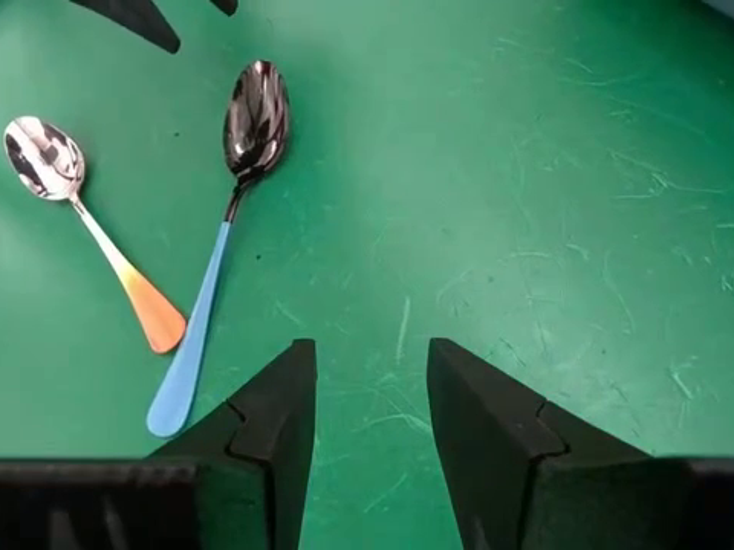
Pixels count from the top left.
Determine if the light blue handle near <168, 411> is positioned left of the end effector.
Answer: yes
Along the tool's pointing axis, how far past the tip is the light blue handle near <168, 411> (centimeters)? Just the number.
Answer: 10.7
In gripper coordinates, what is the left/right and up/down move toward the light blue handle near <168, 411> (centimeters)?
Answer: left by 8.4 / down by 8.9
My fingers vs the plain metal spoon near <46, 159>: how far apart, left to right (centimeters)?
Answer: left by 17.8
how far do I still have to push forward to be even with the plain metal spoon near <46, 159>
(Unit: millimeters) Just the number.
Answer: 213
